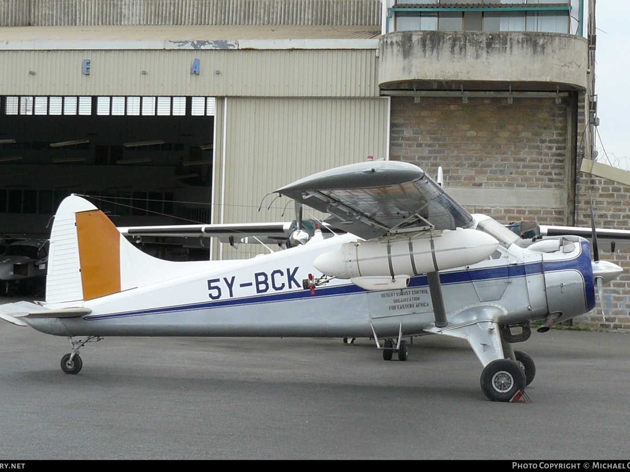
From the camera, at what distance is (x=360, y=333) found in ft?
29.4

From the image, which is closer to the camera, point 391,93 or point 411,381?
point 411,381

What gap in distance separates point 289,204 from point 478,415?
40.6 ft

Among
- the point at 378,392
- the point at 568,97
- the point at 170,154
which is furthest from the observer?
the point at 170,154

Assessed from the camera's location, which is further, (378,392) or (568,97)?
(568,97)

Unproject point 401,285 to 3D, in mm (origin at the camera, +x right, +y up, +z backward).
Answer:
(1001, -576, -8549)

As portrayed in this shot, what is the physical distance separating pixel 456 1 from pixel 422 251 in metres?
11.8

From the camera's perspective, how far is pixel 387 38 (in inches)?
703

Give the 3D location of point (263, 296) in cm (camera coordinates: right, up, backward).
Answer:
(-63, -74, -903)

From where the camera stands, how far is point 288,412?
7322mm

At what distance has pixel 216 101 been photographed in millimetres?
19196

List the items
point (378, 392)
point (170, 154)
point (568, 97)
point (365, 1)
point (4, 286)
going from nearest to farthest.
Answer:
point (378, 392) → point (568, 97) → point (365, 1) → point (4, 286) → point (170, 154)

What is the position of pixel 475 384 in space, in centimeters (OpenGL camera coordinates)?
(208, -192, -956)

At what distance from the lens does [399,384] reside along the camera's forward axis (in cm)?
947

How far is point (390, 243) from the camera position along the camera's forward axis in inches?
310

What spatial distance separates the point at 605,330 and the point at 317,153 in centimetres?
841

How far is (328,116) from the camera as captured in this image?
61.6ft

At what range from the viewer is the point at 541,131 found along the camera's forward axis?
1847 centimetres

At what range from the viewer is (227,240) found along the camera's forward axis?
18.2 m

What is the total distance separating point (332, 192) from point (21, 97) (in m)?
16.7

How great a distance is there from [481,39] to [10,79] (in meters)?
12.2

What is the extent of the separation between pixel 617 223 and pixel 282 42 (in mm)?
9461

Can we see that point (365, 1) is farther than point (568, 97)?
Yes
